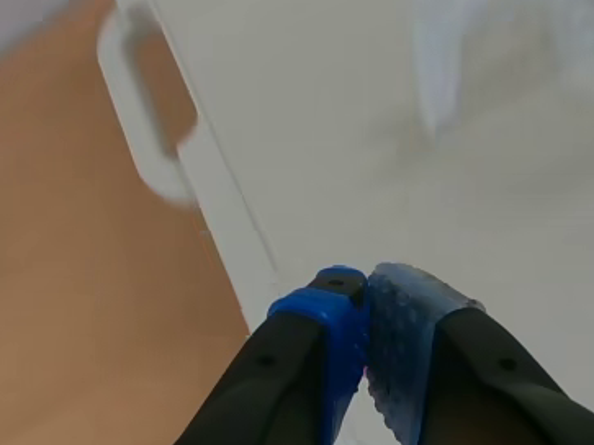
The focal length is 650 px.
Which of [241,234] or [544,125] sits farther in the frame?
[241,234]

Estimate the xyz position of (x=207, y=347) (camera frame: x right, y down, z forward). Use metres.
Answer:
(-0.076, 0.106, 0.540)

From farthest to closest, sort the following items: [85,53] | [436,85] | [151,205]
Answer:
[85,53]
[151,205]
[436,85]

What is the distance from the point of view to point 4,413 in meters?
0.566

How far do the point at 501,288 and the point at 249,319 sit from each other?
10.1cm

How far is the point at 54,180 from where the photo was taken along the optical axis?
2.140 ft

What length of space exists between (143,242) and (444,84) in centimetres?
38.2

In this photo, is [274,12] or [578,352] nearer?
[578,352]

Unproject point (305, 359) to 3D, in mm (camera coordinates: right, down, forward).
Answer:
(1, 20, 94)

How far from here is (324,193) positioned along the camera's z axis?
27.8 cm

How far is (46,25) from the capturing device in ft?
2.439

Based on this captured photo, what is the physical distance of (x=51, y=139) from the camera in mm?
674

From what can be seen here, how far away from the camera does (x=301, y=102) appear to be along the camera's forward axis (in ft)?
0.991

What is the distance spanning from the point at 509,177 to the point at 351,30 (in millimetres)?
108

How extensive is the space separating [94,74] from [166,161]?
411 millimetres

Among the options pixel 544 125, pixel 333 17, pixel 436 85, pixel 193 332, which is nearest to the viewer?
pixel 544 125

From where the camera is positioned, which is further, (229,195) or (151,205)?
(151,205)

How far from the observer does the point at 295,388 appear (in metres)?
0.090

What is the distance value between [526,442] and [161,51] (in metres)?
0.315

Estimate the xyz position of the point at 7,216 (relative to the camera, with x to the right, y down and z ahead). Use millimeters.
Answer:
(-292, -5, 655)

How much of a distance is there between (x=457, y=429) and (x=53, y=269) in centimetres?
57.5

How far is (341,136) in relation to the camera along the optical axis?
28.8cm

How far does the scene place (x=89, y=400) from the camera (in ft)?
1.804
